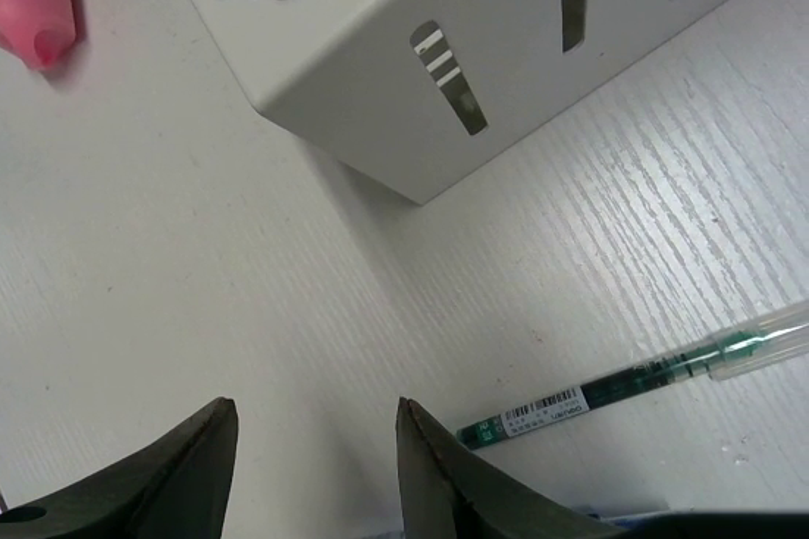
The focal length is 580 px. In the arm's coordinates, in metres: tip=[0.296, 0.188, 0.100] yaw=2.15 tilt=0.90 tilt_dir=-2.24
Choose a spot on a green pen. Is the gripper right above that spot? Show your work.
Green pen: at (771, 339)
Going straight down, the gripper lands at: (406, 381)
Error right in the image ≈ 0.122 m
Error up in the image ≈ 0.019 m
Image right, in the arm's axes = (cos(yaw), sin(yaw)) = (cos(2.15), sin(2.15)) = (-0.547, 0.837)
Image up, in the arm's axes = (-sin(yaw), cos(yaw)) = (-0.837, -0.547)
Move = error right × image right + error up × image up = 0.122 × (-0.547, 0.837) + 0.019 × (-0.837, -0.547) = (-0.083, 0.092) m
Goal = tip + move = (0.296, 0.188) + (-0.083, 0.092) = (0.213, 0.280) m
Length of the move = √((-0.083)² + 0.092²) = 0.124 m
Lined up (within 0.02 m)? 0.124 ≥ 0.02, so no
